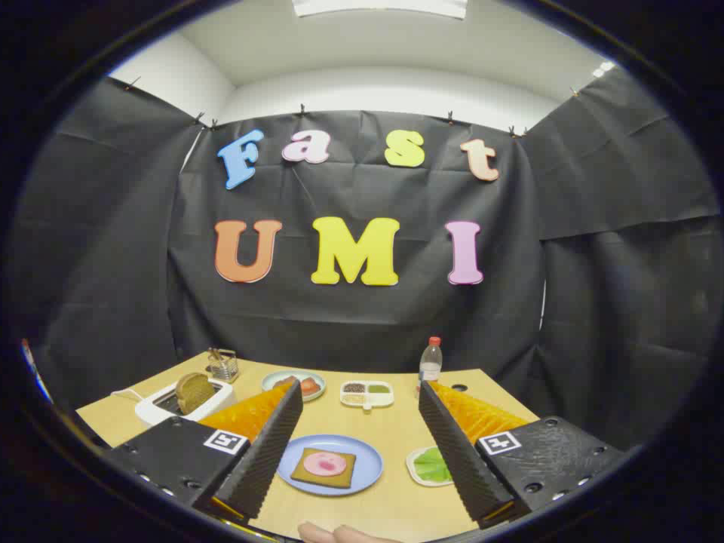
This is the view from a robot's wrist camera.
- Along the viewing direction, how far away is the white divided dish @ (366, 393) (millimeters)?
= 641
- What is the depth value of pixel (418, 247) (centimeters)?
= 100.3
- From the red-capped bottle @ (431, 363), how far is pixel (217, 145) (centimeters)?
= 152.2
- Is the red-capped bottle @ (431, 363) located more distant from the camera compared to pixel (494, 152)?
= No
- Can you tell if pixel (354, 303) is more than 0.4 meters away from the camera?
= Yes
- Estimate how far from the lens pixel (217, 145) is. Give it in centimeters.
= 97.1
